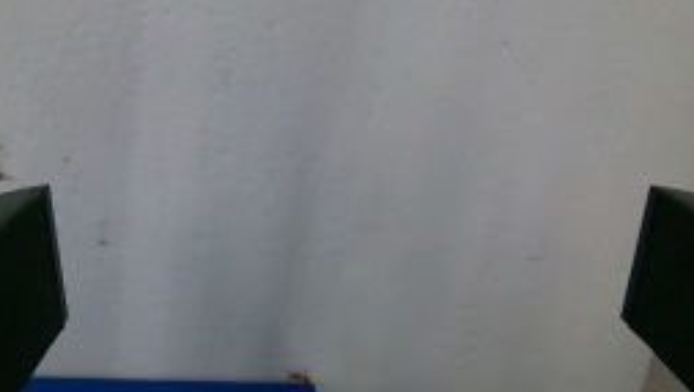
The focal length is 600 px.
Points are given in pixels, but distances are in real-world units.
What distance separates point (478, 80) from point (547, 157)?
0.040 meters

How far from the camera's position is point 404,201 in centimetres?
21.8

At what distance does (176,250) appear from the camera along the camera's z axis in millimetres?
209

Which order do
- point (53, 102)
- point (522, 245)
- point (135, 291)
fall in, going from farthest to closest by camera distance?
point (522, 245) > point (135, 291) > point (53, 102)

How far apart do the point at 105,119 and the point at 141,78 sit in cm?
1.8

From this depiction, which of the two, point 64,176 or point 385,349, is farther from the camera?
point 385,349

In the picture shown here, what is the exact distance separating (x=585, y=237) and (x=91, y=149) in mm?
183

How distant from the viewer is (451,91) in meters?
0.208

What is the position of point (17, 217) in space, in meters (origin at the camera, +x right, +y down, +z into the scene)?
(-0.048, 0.003, 0.082)

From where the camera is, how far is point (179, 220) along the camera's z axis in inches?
8.11

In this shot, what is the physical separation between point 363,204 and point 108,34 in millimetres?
103

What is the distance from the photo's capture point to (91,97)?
0.188m

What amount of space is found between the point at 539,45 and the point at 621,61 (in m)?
0.031

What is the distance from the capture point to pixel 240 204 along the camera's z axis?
0.682ft

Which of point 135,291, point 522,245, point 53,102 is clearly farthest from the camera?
point 522,245

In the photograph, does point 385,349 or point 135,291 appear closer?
point 135,291

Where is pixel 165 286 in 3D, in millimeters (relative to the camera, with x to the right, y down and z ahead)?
(-66, 33, 213)

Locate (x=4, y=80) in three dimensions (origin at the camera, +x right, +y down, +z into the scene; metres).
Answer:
(-0.110, -0.037, 0.181)

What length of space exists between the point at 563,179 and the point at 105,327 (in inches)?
6.99

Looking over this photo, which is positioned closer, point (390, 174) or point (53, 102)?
point (53, 102)

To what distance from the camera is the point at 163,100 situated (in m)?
0.192

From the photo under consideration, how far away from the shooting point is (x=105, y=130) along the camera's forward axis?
192 millimetres

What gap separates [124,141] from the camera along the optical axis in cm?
19.4
